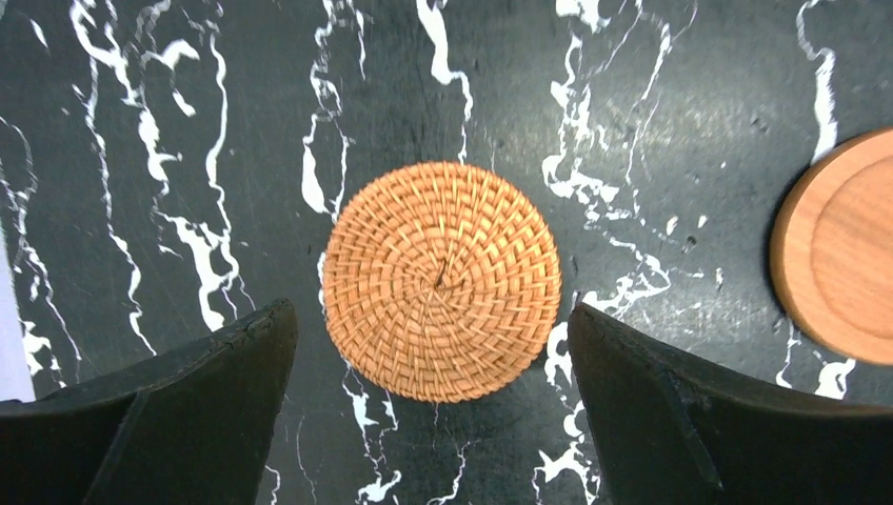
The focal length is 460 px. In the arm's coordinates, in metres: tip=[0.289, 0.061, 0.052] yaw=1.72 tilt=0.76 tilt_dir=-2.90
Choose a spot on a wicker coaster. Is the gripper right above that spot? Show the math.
Wicker coaster: pixel (441, 274)
Going straight down, the gripper lands at: (439, 290)
Offset right in the image ≈ 0.001 m
Offset up in the image ≈ 0.007 m
Image right, in the arm's axes = (cos(yaw), sin(yaw)) = (cos(1.72), sin(1.72)) = (-0.149, 0.989)
Image up, in the arm's axes = (-sin(yaw), cos(yaw)) = (-0.989, -0.149)
Move = offset right · image right + offset up · image up = 0.001 · (-0.149, 0.989) + 0.007 · (-0.989, -0.149) = (-0.007, 0.000) m
Goal = tip + move = (0.289, 0.061) + (-0.007, 0.000) = (0.282, 0.061) m
Distance to move = √((-0.007)² + 0.000²) = 0.007 m
Lined up (within 0.02 m)? 0.007 < 0.02, so yes
